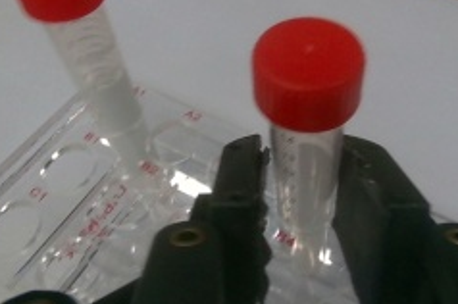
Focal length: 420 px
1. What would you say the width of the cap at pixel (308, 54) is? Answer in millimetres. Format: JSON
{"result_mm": 16}
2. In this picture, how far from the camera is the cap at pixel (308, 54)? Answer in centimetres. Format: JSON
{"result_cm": 6.2}
